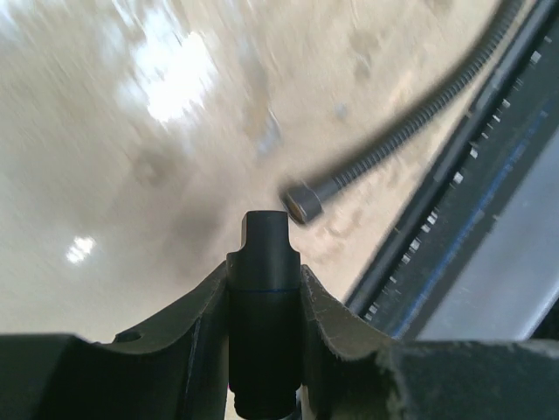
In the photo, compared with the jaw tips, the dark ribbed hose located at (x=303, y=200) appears higher.
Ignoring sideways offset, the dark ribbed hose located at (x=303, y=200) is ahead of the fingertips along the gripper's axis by 1.7 inches.
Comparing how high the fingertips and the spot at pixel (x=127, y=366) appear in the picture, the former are higher.
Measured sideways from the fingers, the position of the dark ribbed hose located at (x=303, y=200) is 0.7 inches to the right.
